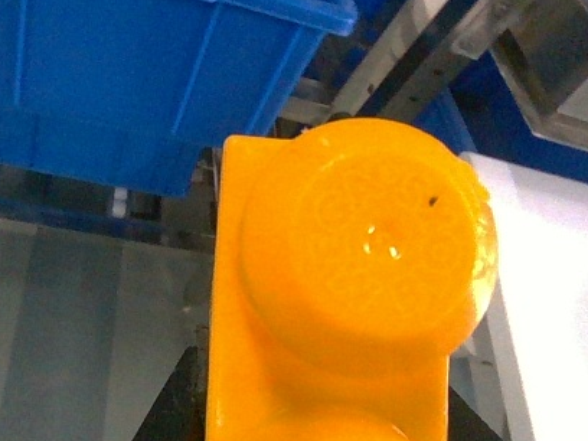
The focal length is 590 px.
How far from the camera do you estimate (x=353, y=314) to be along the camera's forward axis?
0.061 meters

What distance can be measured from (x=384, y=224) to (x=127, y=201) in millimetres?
984

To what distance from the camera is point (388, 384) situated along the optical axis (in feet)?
0.228

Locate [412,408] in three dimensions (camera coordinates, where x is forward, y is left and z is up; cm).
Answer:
(7.1, -1.4, -2.3)

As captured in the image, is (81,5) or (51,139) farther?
(51,139)

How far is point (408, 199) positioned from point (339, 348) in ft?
0.058

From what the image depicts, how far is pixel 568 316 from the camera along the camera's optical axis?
586mm

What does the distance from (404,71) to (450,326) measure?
0.677 metres

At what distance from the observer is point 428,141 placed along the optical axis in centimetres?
6.8

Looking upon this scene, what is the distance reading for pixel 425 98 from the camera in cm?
73.7

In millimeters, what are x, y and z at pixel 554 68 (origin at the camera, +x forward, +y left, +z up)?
(577, -245, 144)

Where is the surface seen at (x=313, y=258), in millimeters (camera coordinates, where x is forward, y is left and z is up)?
(61, -2, -4)

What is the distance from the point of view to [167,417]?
7.0cm

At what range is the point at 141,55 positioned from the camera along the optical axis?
0.448 metres

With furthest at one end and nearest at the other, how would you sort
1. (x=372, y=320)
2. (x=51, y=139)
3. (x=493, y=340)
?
(x=51, y=139) > (x=493, y=340) > (x=372, y=320)

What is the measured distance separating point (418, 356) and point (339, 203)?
0.019 m

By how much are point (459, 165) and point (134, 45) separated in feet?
1.369

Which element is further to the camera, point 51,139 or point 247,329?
point 51,139

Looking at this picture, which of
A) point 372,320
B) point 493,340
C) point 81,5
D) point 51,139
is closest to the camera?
point 372,320

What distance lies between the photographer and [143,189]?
39.76 inches

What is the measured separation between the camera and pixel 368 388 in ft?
0.227

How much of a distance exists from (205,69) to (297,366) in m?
0.431

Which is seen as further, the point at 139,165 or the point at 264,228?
the point at 139,165
